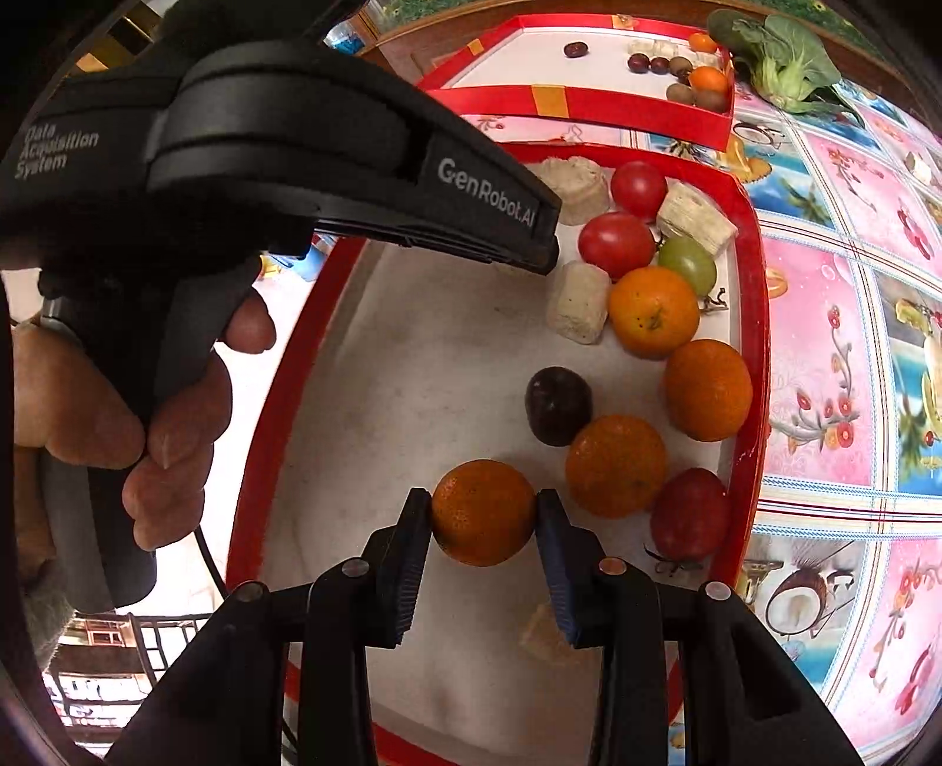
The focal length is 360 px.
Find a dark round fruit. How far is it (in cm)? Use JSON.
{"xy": [557, 400], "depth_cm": 12.3}
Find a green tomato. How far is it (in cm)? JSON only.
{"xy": [685, 256], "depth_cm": 12.3}
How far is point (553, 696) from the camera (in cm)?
11.1
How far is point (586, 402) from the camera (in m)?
0.125
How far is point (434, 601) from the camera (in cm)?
13.7
